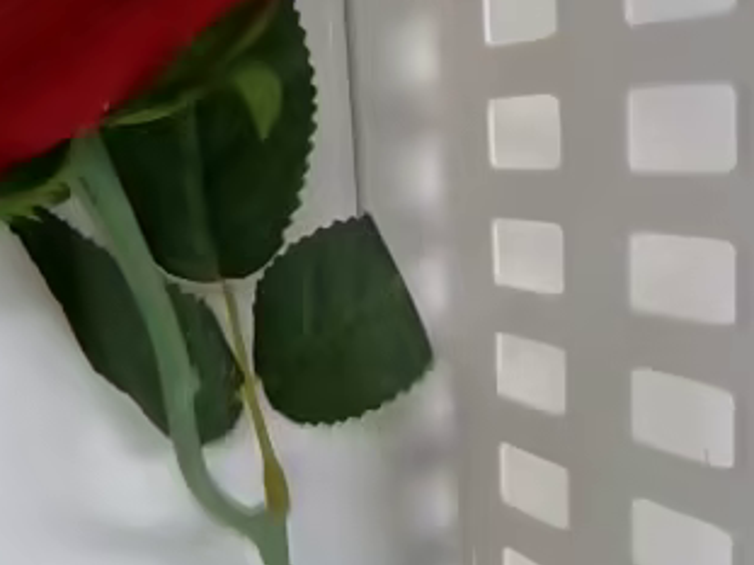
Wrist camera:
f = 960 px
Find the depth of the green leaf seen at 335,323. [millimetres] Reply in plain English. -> In camera coordinates, the green leaf seen at 335,323 has a depth of 197 millimetres.
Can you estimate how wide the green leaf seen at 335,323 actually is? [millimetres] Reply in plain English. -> For the green leaf seen at 335,323, the width is 35 millimetres.
